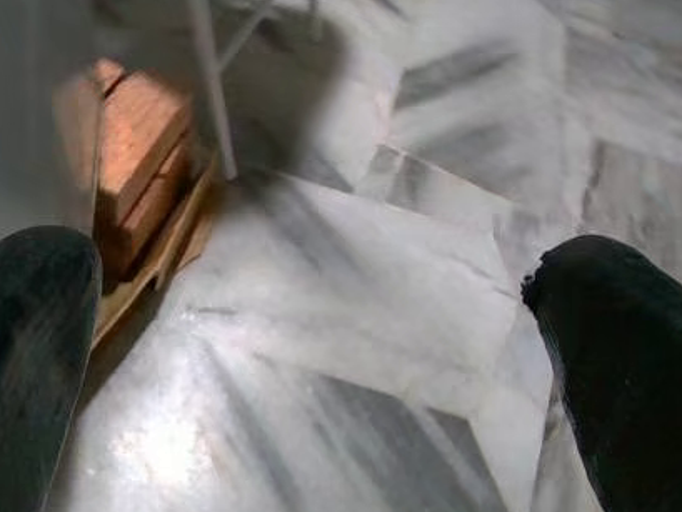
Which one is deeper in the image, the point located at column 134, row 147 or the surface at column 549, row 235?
the surface at column 549, row 235
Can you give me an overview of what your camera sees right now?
I'm looking down at a pale stone floor with grey streaks, with my two dark gripper fingers at the left and right edges. On the left, some orange-brown block-shaped objects sit by a thin, tan, board-like edge. A thin pale rod or leg comes down near them, and parts of the view are blurry.
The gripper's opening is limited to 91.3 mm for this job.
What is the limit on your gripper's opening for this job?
91.3 mm
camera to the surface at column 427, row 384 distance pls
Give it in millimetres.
908 mm
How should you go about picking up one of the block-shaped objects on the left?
Approach slowly, clear the thin rod, and grip opposite sides firmly.
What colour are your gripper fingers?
Black, or very dark
